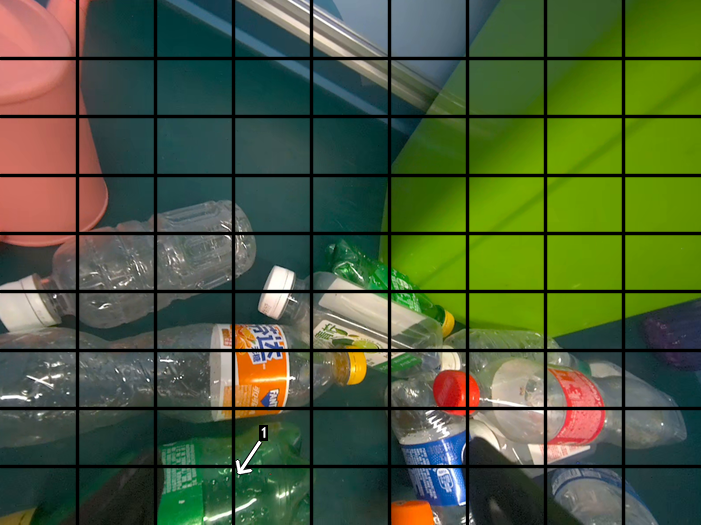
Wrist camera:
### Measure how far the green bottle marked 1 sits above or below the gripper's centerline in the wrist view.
3.0 inches down in the wrist view.

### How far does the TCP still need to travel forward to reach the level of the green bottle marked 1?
About 1.7 inches along the axis.

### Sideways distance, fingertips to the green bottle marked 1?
Estimate: 1.4 inches left.

